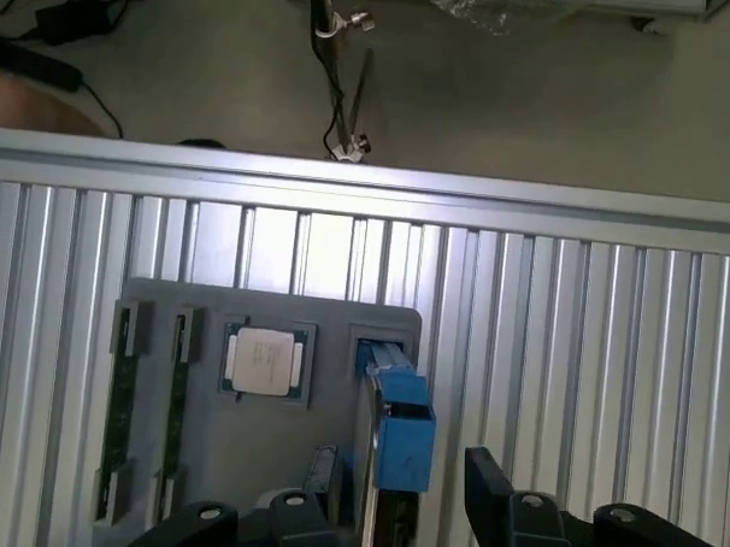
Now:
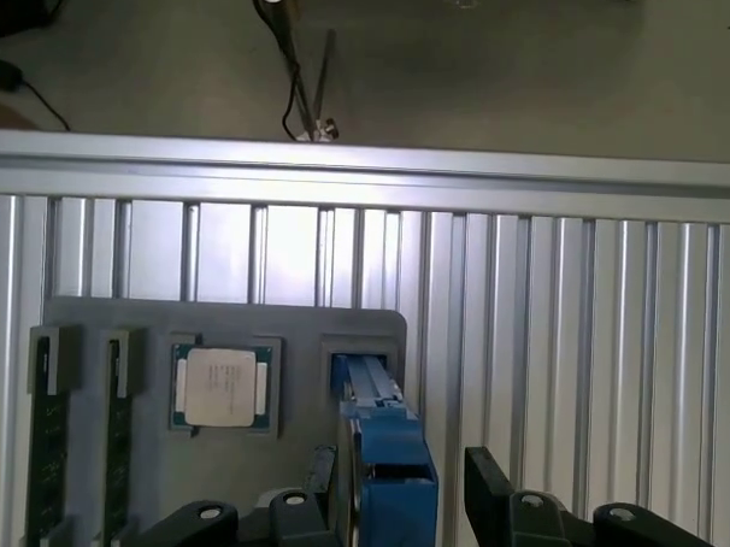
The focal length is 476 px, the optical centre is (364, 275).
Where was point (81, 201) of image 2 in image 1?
[158, 200]
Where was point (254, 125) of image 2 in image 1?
[291, 135]
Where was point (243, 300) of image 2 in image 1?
[285, 291]
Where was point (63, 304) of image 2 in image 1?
[138, 283]
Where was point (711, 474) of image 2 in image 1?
[681, 472]
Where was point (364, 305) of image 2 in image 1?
[387, 302]
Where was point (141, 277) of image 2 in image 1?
[203, 266]
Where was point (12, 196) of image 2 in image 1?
[104, 193]
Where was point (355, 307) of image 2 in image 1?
[379, 303]
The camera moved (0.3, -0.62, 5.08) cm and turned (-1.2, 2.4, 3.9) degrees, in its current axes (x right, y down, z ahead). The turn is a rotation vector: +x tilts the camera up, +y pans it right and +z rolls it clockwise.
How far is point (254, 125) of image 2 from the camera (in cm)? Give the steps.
Same point in image 1: (291, 135)
Lens distortion: small
Corrected for the turn = (291, 135) rotated by (1.2, -2.4, -3.9) degrees = (260, 129)
Shift in x = 260 - 254 = 6 px, too small to triangulate
Depth by eye ≈ 111.1 cm
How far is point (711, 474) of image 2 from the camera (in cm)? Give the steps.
Same point in image 1: (681, 472)
Lens distortion: small
Corrected for the turn = (681, 472) rotated by (1.2, -2.4, -3.9) degrees = (662, 435)
Shift in x = 662 - 711 = -49 px
Pixels from centre = 662 - 364 = 298 px
Depth = (focal length · move right - pixels from centre · move ahead) / shift = (476 · 0.3 - 298 · 5.08) / (-49) = (142.8 - 1513.84) / (-49) = -1371.04 / (-49) = 28.0 cm
